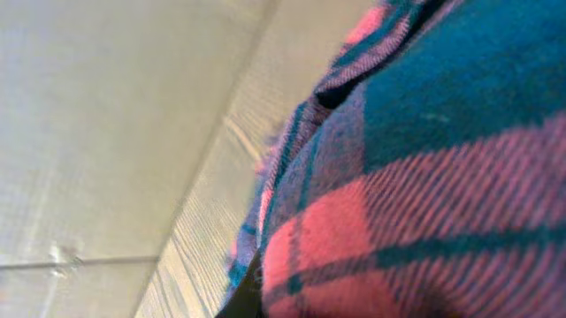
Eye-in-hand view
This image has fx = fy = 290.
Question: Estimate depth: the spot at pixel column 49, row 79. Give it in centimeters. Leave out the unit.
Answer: 29.5

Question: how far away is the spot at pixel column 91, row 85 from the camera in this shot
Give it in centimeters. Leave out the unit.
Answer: 31.6

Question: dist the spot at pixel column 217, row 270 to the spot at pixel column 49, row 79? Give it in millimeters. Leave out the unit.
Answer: 276

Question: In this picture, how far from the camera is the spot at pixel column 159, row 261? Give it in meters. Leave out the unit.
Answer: 0.456

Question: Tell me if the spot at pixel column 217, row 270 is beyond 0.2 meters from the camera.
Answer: yes

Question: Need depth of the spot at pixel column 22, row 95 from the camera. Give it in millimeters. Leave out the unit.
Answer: 290

